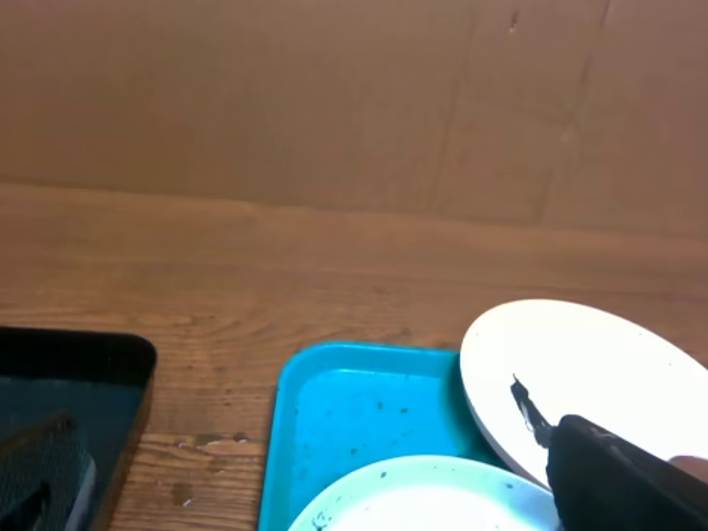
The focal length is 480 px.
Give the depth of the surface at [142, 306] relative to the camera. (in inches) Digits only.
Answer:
15.5
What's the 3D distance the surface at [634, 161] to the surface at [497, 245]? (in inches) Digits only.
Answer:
8.5
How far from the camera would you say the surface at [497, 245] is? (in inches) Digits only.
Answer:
23.0
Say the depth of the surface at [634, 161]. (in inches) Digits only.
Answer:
24.7
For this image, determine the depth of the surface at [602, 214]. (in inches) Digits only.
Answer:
26.0
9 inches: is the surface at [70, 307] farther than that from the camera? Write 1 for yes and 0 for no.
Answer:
1
